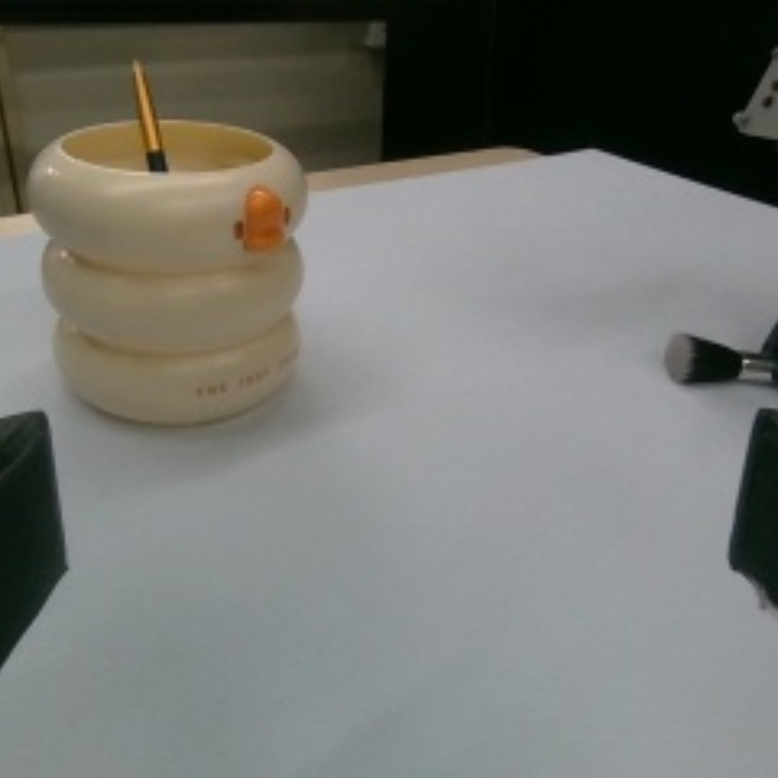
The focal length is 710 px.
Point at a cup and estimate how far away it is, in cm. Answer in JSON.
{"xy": [170, 270], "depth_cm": 24.0}
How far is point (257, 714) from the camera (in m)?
0.18
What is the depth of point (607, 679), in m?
0.20
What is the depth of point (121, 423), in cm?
28.0
